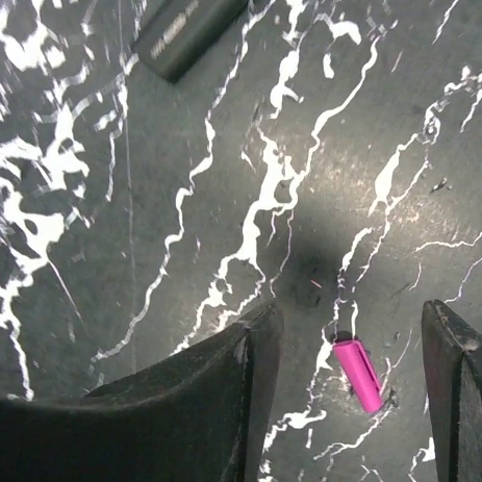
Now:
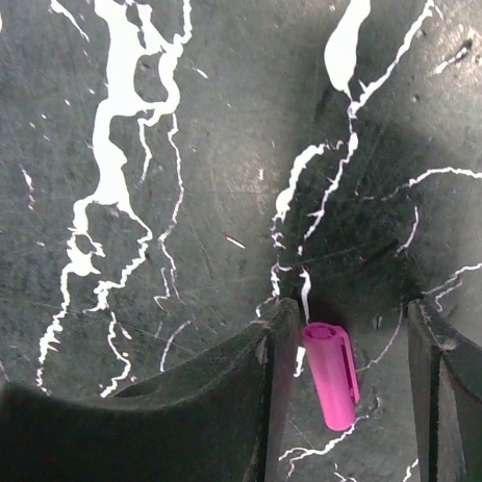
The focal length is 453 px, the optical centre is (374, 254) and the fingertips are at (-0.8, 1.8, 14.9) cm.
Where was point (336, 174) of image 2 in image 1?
[377, 244]
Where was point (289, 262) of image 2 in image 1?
[346, 297]
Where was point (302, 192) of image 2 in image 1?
[357, 254]
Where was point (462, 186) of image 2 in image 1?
[444, 252]
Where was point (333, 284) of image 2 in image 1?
[371, 311]
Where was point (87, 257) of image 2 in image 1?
[221, 294]
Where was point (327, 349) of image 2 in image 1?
[352, 355]
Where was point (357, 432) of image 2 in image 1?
[380, 427]
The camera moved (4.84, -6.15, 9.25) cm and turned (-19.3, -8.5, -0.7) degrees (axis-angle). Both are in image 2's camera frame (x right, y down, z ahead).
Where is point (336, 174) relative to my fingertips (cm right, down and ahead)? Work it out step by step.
In image 1: (377, 244)
Lens distortion: small
Without the rotation = (377, 244) rotated by (19.3, 8.5, 0.7) degrees = (449, 83)
Parallax in x = 449 − 336 = 113 px
Pixels from centre = 449 − 374 = 75 px
Depth = (focal length × move right − pixels from centre × move ahead) ÷ parallax = (453 × 4.84 − 75 × 9.25) ÷ 113 = (2192.52 − 693.75) ÷ 113 = 1498.77 ÷ 113 = 13.3 cm
Right of the camera = (x − centre x) × depth ÷ focal length = (336 − 374) × 13.3 ÷ 453 = -1.1 cm
Down from the camera = (y − centre y) × depth ÷ focal length = (174 − 254) × 13.3 ÷ 453 = -2.3 cm
From the fingertips = (right, down, depth) − fingertips = (-1.1, -2.3, 13.3) − (-0.8, 1.8, 14.9) = (-0.3, -4.1, -1.6) cm
Between the fingers? no
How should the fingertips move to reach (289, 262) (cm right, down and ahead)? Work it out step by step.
In image 1: (346, 297)
Lens distortion: small
Without the rotation = (346, 297) rotated by (19.3, 8.5, 0.7) degrees = (415, 142)
Parallax in x = 415 − 289 = 126 px
Pixels from centre = 415 − 374 = 41 px
Depth = (focal length × move right − pixels from centre × move ahead) ÷ parallax = (453 × 4.84 − 41 × 9.25) ÷ 126 = (2192.52 − 379.25) ÷ 126 = 1813.27 ÷ 126 = 14.4 cm
Right of the camera = (x − centre x) × depth ÷ focal length = (289 − 374) × 14.4 ÷ 453 = -2.7 cm
Down from the camera = (y − centre y) × depth ÷ focal length = (262 − 254) × 14.4 ÷ 453 = 0.3 cm
From the fingertips = (right, down, depth) − fingertips = (-2.7, 0.3, 14.4) − (-0.8, 1.8, 14.9) = (-1.9, -1.5, -0.5) cm
Between the fingers? maybe
